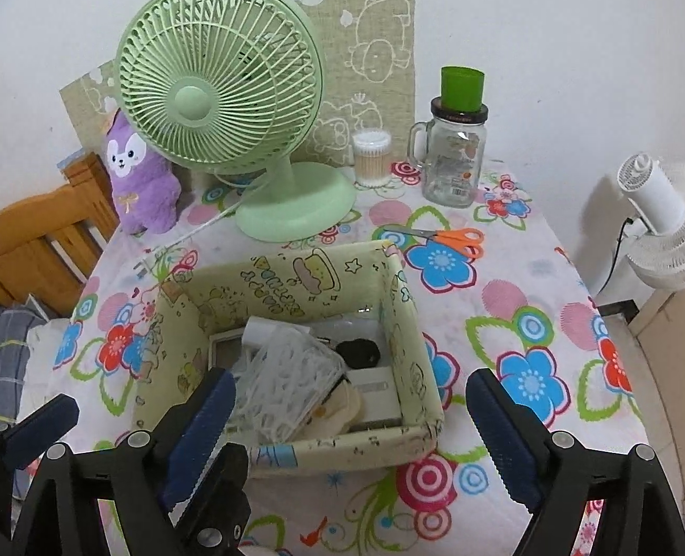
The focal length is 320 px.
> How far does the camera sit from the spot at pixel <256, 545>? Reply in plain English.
The camera is 0.181 metres from the spot at pixel <256, 545>.
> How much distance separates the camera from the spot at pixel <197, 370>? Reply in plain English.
Depth: 0.263 metres.
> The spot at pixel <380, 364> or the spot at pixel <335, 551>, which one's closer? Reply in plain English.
The spot at pixel <335, 551> is closer.
